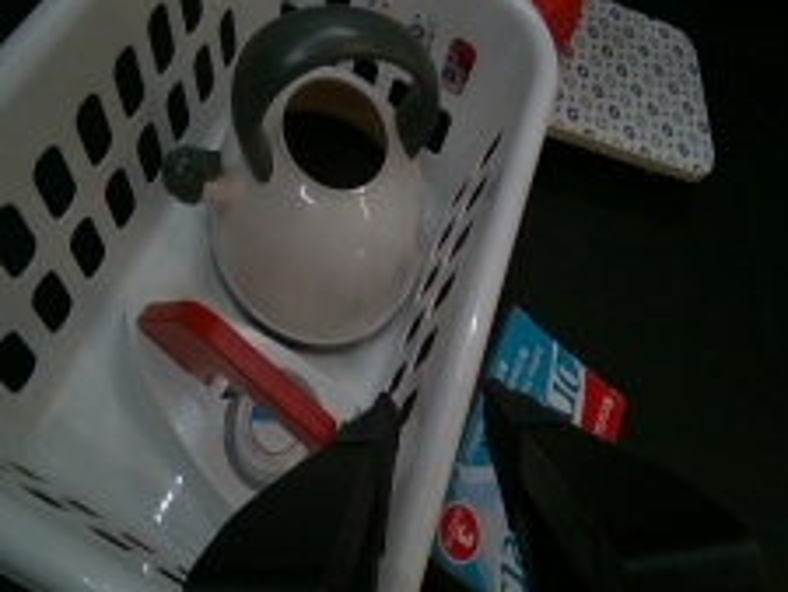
Trimming one side off the image so that the part of the white basket at <89, 481> is cut out, which side goes, the right or left? left
The white basket at <89, 481> would fall on which page of a book spread, left or right, if the image is printed mirrored? right
Treating the picture as a map oriented with south at the top, which is further south: the white kettle or the grey handle? the grey handle
